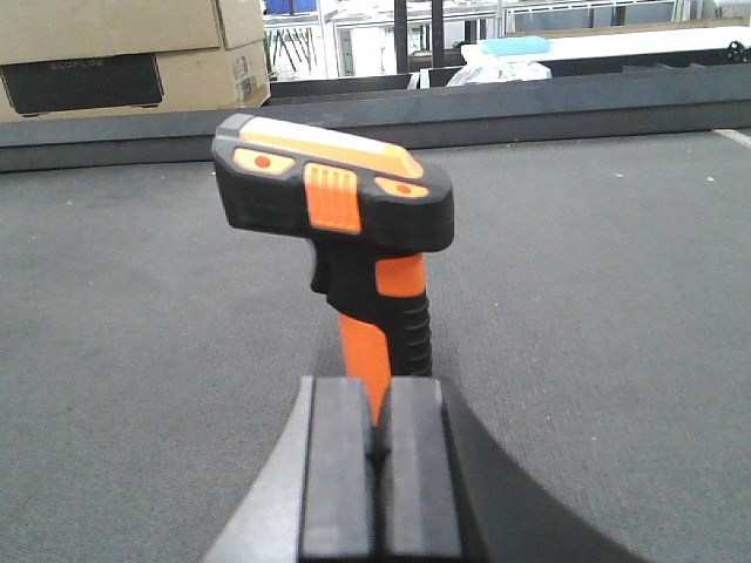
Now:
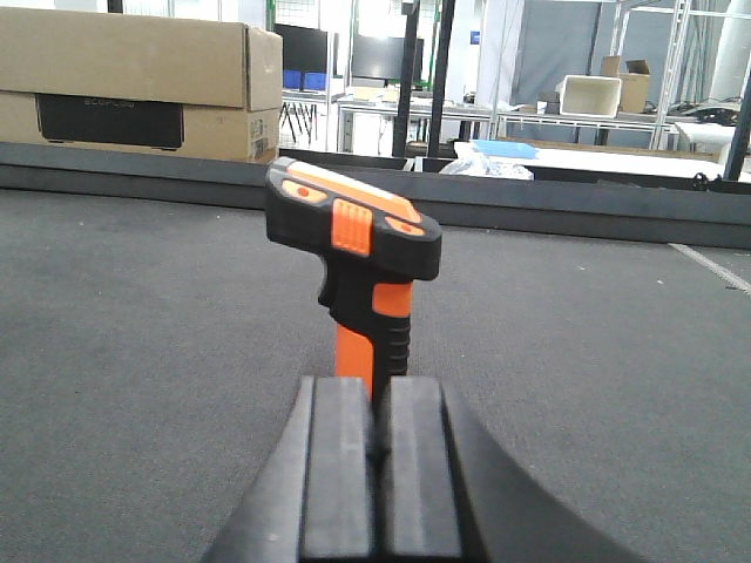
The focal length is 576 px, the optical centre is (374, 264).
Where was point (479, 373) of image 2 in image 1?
[517, 324]
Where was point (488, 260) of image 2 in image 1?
[512, 182]
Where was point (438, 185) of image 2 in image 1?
[446, 103]
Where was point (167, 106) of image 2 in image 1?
[138, 58]
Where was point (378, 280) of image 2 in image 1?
[379, 257]
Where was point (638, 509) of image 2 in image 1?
[728, 479]
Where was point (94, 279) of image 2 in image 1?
[85, 267]
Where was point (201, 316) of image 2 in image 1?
[201, 295]
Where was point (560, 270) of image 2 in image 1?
[595, 181]
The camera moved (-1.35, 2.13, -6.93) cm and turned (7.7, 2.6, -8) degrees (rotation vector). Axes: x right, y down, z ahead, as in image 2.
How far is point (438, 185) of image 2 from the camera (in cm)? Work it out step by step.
Same point in image 1: (446, 103)
Lens distortion: small
Without the rotation = (446, 103) rotated by (-7.7, -2.6, 8) degrees = (434, 194)
Shift in y = 194 - 185 = 9 px, too small to triangulate
Estimated depth ≈ 94.6 cm
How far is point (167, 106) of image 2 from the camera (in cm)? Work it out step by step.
Same point in image 1: (138, 58)
Lens distortion: small
Without the rotation = (138, 58) rotated by (-7.7, -2.6, 8) degrees = (143, 107)
Shift in x = 143 - 167 = -24 px
Pixels from centre = 143 - 374 = -231 px
Depth = (focal length · move right - pixels from centre · move ahead) / shift = (576 · (-1.35) - (-231) · (-6.93)) / (-24) = (-777.6 - 1600.83) / (-24) = -2378.43 / (-24) = 99.1 cm
